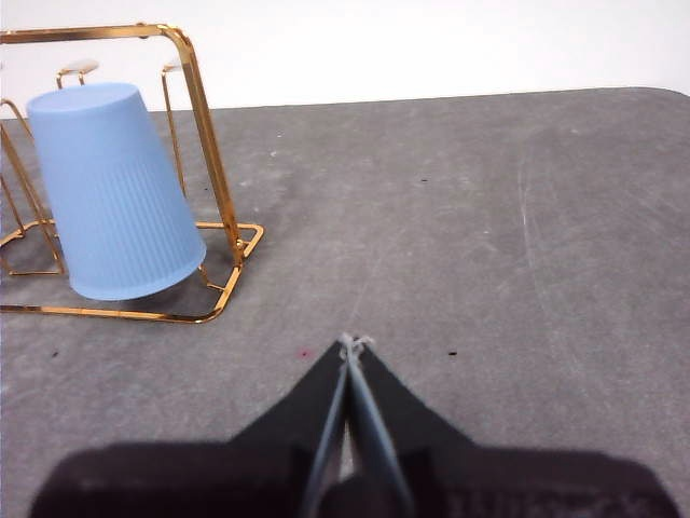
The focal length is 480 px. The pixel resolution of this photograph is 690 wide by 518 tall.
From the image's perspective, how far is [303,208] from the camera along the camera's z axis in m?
0.452

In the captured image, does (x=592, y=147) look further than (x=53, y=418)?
Yes

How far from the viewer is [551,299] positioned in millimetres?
324

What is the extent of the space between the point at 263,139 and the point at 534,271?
392 mm

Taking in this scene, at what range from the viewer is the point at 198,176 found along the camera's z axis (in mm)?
530

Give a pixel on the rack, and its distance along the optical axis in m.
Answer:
(206, 130), 0.310 m

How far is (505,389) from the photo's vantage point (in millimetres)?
264

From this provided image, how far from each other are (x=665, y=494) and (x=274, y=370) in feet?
0.813

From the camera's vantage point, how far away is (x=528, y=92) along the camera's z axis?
712 millimetres

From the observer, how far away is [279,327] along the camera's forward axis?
317 mm

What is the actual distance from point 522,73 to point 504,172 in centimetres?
29.5

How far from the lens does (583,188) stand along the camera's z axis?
1.484ft

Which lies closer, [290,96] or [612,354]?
[612,354]

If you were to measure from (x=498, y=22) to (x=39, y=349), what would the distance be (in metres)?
0.659

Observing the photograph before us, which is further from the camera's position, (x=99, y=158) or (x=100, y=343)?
(x=100, y=343)

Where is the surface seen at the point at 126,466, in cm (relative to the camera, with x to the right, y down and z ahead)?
(-2.5, 2.3, 5.3)

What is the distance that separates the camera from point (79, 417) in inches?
10.41

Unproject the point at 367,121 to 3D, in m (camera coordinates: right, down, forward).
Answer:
(0.018, -0.182, 0.652)
